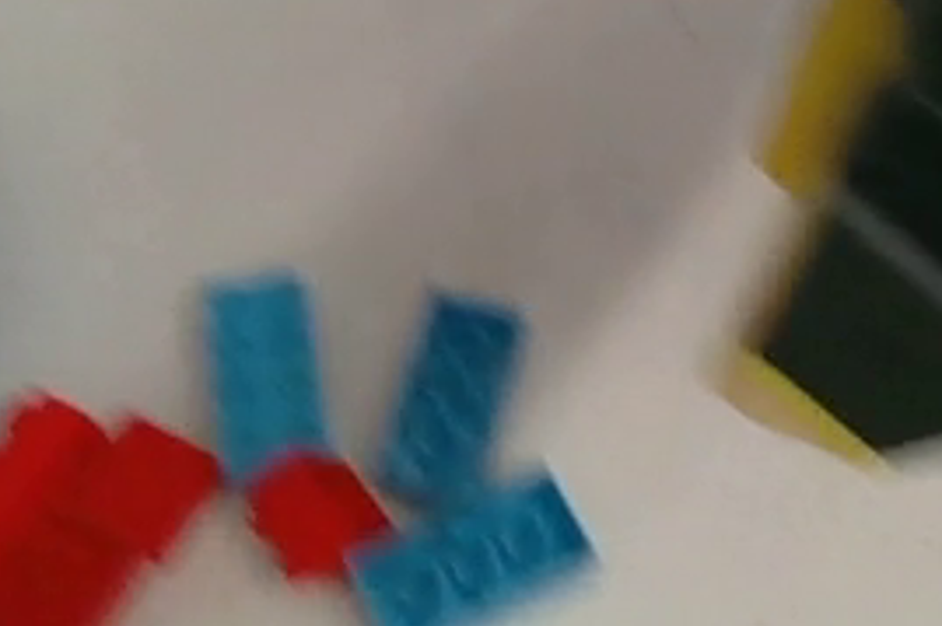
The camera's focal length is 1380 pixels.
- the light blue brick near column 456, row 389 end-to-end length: 6.7 cm
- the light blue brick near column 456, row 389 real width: 3.1 cm
